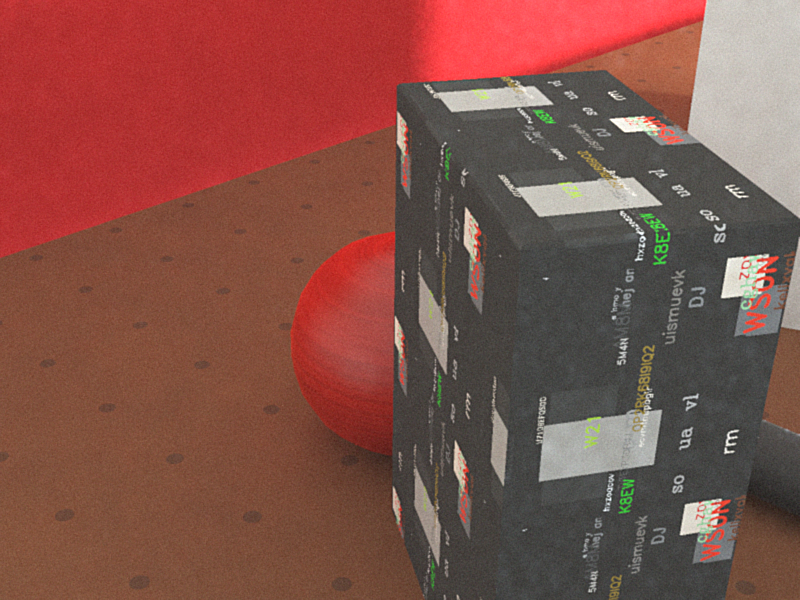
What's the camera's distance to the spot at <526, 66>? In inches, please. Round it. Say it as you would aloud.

Thirty-four inches.

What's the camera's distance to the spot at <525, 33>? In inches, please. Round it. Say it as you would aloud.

Thirty-three inches.

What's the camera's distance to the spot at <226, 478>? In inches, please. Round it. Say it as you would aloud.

Fifteen inches.

